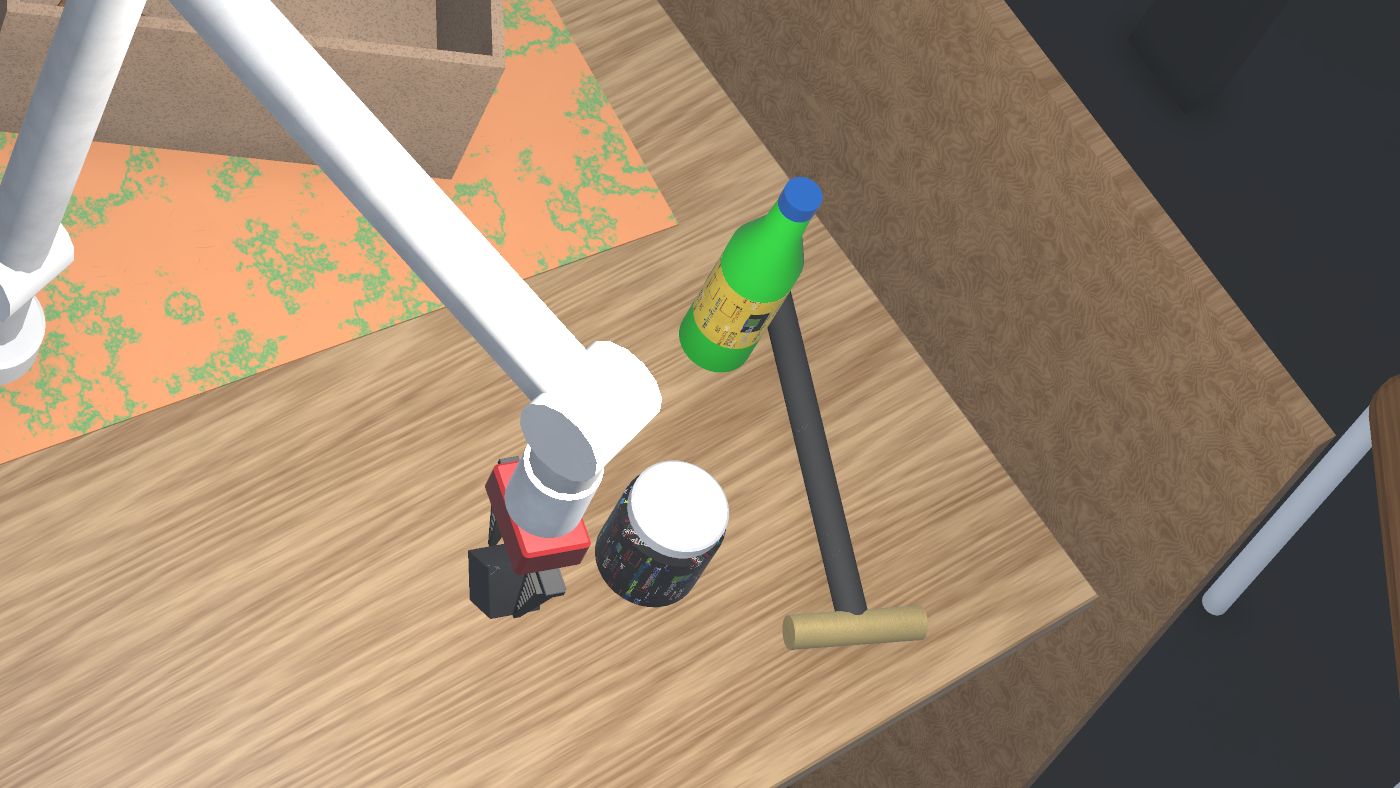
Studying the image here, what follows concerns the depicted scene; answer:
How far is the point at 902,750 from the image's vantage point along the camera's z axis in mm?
4483

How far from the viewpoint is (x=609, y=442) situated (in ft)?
10.230

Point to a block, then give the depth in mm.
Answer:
[493,581], 3324 mm

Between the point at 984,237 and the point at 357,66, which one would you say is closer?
the point at 357,66

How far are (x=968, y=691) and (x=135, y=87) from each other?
1.084 metres

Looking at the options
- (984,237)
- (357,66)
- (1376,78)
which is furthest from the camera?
(1376,78)

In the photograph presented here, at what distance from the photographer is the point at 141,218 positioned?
12.148ft

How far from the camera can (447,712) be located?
11.756 feet

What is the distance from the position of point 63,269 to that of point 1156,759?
166.1 cm

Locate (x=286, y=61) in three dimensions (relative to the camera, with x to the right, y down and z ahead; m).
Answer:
(-0.266, -0.214, 3.098)

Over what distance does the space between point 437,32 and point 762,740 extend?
643 mm

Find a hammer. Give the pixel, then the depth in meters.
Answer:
[828, 516], 3.730 meters

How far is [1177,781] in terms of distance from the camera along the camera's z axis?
4.816 metres

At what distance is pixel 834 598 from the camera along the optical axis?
370.8 centimetres

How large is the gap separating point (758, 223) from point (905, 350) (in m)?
0.246

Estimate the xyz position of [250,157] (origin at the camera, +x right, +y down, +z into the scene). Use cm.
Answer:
(-35.1, -18.5, 375.5)

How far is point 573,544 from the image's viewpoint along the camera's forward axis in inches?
127.79

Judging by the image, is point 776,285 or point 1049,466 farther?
point 1049,466

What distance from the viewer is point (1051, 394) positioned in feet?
13.235
